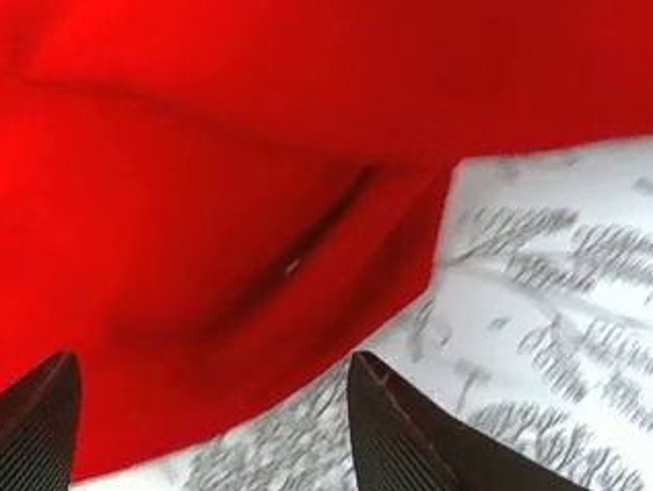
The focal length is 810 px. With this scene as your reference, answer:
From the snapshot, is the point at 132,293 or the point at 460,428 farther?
the point at 132,293

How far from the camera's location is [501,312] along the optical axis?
15.3 cm

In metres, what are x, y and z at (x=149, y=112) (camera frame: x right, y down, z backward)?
(-0.033, -0.025, -0.148)

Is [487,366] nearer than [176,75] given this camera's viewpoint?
No

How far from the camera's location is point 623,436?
159 mm

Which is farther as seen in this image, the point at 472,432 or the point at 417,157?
the point at 417,157

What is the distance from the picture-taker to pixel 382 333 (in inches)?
6.29

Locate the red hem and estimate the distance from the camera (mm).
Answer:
(178, 9), 132 mm

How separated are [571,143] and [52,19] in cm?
8.9

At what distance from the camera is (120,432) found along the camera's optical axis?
181 millimetres

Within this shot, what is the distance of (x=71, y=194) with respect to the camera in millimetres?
157

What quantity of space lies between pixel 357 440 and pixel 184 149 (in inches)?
2.40

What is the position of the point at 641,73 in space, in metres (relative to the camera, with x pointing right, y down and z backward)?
(0.045, -0.025, -0.125)

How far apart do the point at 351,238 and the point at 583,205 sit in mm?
39

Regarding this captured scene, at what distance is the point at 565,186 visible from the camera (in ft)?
0.464

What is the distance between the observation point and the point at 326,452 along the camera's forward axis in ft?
0.574

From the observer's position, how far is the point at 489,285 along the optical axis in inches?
5.96

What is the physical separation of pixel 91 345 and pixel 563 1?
0.374 ft
